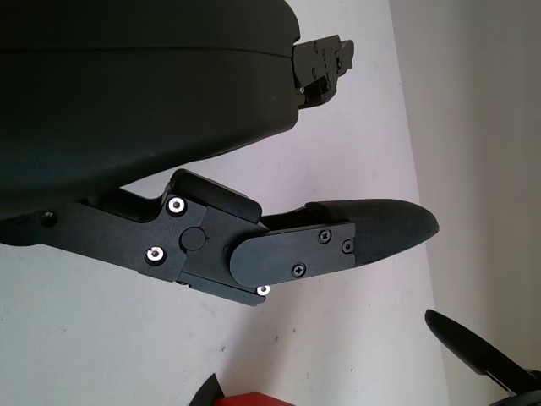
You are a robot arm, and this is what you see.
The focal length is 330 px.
Question: Does point x=509, y=39 sit beyond the 0.5 m mark from the camera? Format: JSON
Answer: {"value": false}

Question: Please report the distance between the lens and point x=137, y=302. (Unit: m) Format: JSON
Answer: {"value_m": 0.147}

Question: Determine the distance from point x=144, y=386 to point x=475, y=161. (Unit: m) Format: JSON
Answer: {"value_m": 0.461}

Question: Compared to point x=144, y=386, how much farther from the lens is point x=522, y=109 in m? Format: JSON
Answer: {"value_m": 0.247}

Question: Find the real distance, not the image one, between point x=509, y=39 and point x=522, y=109. (Unit: m) Format: JSON
Answer: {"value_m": 0.083}

Question: Looking at this photo, would you say point x=485, y=57 is nearer to the camera than point x=143, y=308? Format: JSON
Answer: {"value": false}

Question: Report the point-to-point distance between point x=485, y=57 and point x=143, y=308. (Unit: m) Format: JSON
Answer: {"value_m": 0.451}

